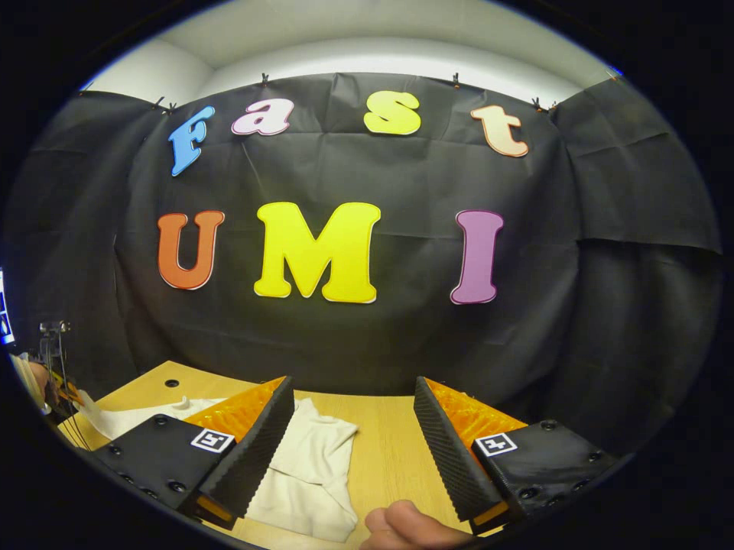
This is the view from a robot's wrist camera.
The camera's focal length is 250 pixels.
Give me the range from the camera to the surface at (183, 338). Approx. 73.7 centimeters.
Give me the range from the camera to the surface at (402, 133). Approx. 77.5 centimeters.
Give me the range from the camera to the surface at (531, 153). Approx. 74.2 centimeters.
